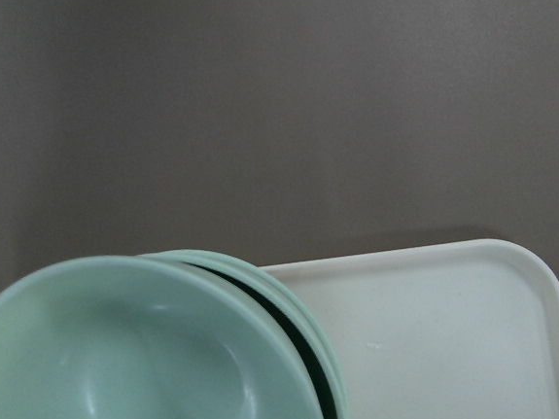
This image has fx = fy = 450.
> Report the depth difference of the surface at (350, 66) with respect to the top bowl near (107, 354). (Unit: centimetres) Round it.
Just about 4 centimeters.
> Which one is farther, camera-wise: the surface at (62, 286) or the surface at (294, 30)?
The surface at (294, 30) is the more distant one.
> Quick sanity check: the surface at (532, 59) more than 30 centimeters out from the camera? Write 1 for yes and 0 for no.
0
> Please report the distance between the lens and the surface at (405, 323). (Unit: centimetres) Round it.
23 centimeters, roughly.
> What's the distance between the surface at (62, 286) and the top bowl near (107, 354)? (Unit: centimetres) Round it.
Just about 4 centimeters.
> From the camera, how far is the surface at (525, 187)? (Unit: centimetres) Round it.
23 centimeters or so.
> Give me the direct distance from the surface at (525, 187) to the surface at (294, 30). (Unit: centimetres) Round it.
Straight line: 15 centimeters.
